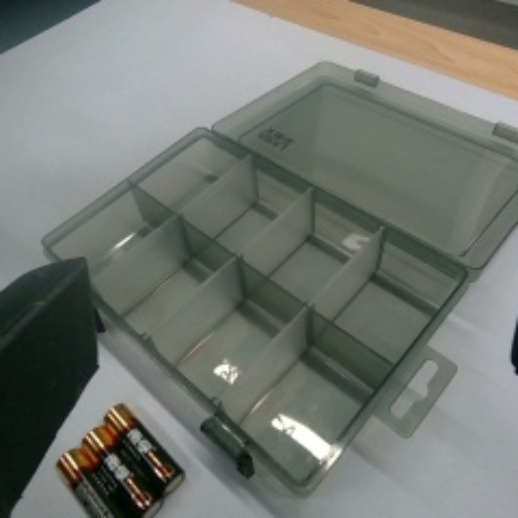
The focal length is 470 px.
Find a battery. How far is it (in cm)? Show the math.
Location: (143, 447)
Endpoints: (111, 411), (175, 486)
Apparent span = √((175 - 111)² + (486 - 411)²) = 99 px
Physical span ≈ 4.9 cm
Depth = focal length · physical span / apparent span = 470 · 4.9 / 99 = 23.3 cm
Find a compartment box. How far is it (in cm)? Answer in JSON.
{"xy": [288, 247], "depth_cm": 28.7}
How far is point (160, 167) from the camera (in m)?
0.30
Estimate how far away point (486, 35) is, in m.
1.50
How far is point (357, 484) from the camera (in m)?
0.21
